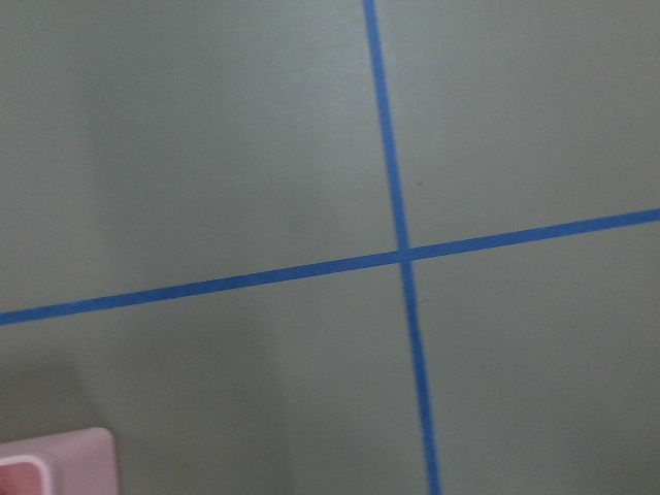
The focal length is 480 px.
The Euclidean distance from the surface at [627, 114] to the surface at [570, 126] measures 49 mm.
The vector from the surface at [468, 317] to the surface at [112, 463] has a length of 297 mm.
In this image, the depth of the surface at [123, 238] is roughly 390 mm.
In this image, the depth of the surface at [468, 317] is roughly 378 mm.
The surface at [627, 114] has a depth from the camera of 395 mm.
